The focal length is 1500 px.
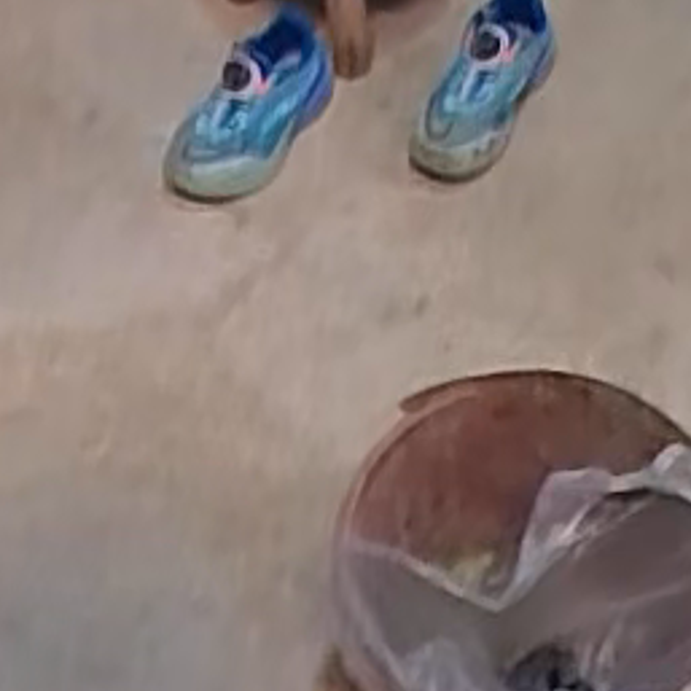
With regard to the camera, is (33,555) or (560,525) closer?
(560,525)

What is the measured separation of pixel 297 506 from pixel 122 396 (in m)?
0.17

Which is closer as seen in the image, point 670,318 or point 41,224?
point 670,318

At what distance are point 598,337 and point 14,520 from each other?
481mm

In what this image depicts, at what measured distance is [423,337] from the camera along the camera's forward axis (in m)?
1.20

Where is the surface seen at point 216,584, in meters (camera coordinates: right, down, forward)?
(-0.095, 0.177, 1.109)

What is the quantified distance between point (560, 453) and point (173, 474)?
1.081 feet

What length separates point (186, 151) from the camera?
126.4 centimetres

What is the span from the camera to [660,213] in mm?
1217

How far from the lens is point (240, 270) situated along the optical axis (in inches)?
48.08

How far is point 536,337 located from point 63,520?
401mm

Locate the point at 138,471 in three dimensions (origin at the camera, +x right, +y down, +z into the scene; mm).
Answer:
(-164, 100, 1193)

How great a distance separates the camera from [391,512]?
3.374 ft

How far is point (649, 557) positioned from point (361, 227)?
0.44m

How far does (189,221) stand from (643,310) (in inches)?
15.24

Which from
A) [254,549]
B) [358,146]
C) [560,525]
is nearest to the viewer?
[560,525]

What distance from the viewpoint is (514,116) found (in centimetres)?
123.3

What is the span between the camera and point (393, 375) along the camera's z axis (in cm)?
120.3

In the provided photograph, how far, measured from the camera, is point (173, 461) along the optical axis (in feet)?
3.90

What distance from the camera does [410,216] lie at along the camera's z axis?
1.21 m

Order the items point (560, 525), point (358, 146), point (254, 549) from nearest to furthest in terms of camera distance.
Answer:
point (560, 525)
point (254, 549)
point (358, 146)

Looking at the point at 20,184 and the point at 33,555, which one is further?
the point at 20,184

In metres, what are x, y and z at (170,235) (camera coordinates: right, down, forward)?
(-0.149, -0.094, 1.284)
